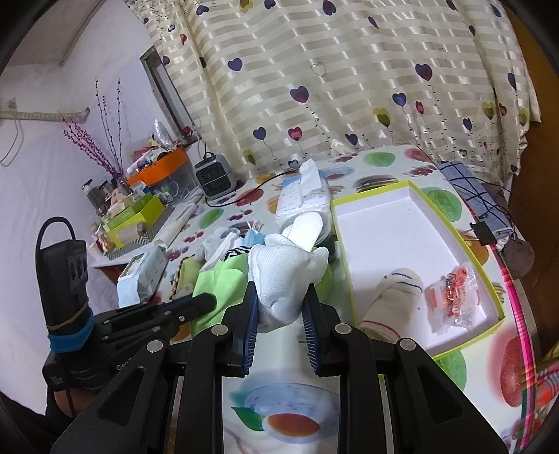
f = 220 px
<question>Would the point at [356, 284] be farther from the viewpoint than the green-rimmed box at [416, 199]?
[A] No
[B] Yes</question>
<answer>[A] No</answer>
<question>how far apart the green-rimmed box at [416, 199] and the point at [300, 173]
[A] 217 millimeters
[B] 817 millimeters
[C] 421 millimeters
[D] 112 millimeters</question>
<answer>[A] 217 millimeters</answer>
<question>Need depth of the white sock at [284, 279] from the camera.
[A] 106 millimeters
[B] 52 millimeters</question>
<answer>[A] 106 millimeters</answer>
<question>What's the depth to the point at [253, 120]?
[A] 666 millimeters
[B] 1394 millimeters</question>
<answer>[A] 666 millimeters</answer>
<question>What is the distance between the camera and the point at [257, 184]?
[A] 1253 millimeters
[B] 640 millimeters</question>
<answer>[B] 640 millimeters</answer>
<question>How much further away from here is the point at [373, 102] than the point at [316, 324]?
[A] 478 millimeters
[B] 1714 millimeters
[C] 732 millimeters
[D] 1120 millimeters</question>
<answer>[A] 478 millimeters</answer>
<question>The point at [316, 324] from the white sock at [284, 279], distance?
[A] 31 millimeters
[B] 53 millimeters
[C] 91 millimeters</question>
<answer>[A] 31 millimeters</answer>
